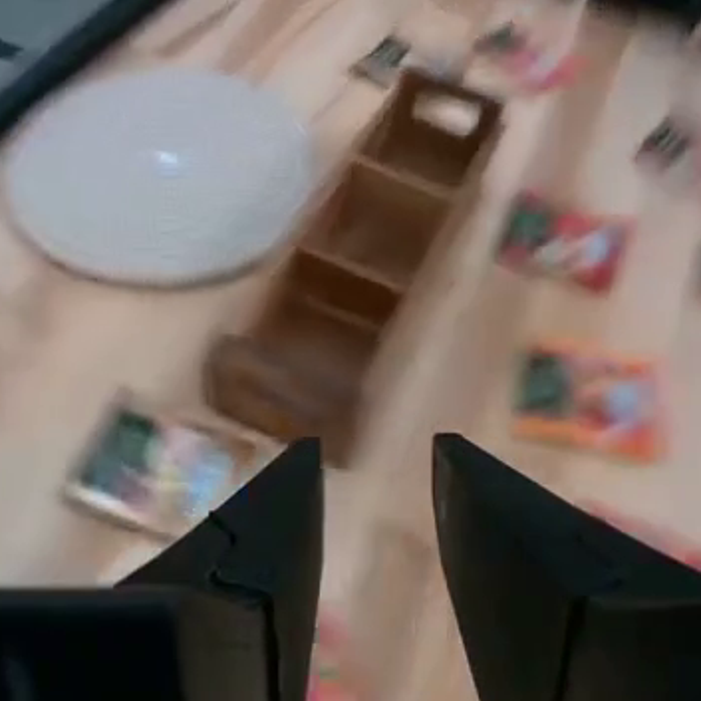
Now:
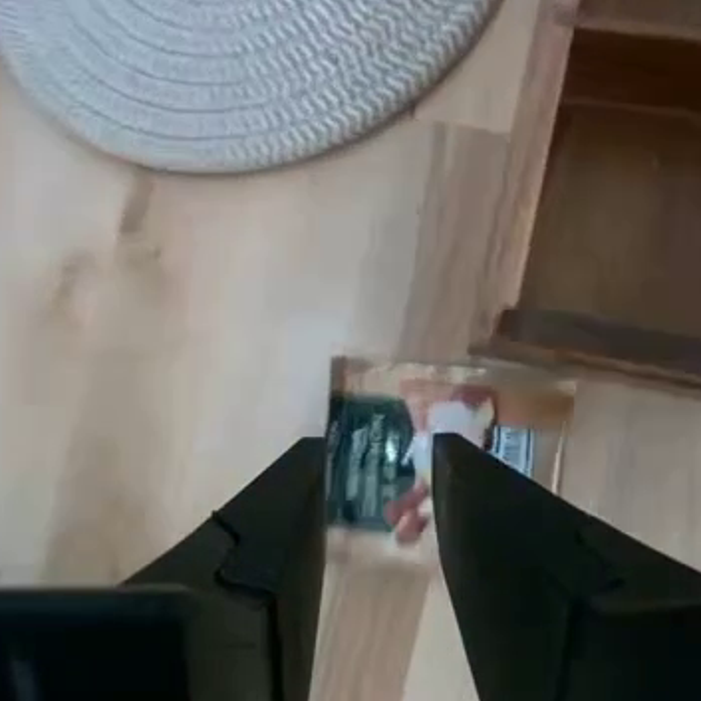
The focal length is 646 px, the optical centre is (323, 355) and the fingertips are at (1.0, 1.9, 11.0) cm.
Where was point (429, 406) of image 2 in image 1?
[172, 426]
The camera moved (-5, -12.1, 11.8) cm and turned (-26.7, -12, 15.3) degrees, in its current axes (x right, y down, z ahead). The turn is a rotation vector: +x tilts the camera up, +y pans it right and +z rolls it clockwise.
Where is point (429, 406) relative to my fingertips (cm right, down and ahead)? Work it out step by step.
Match in image 1: (172, 426)
Lens distortion: small
Corrected for the turn = (172, 426) rotated by (26.7, 12, -15.3) degrees = (290, 140)
Parallax in y = 140 - 406 = -266 px
Pixels from centre = 140 - 355 = -215 px
Depth = (focal length * move down - pixels from centre * move ahead) / parallax = (646 * (-12.1) - (-215) * 11.8) / (-266) = (-7816.6 - (-2537)) / (-266) = -5279.6 / (-266) = 19.8 cm
Right of the camera = (x - centre x) * depth / focal length = (429 - 323) * 19.8 / 646 = 3.2 cm
Down from the camera = (y - centre y) * depth / focal length = (406 - 355) * 19.8 / 646 = 1.6 cm
From the fingertips = (right, down, depth) - fingertips = (3.2, 1.6, 19.8) - (1.0, 1.9, 11.0) = (2.2, -0.3, 8.8) cm
Is that point where the fingertips would close? no
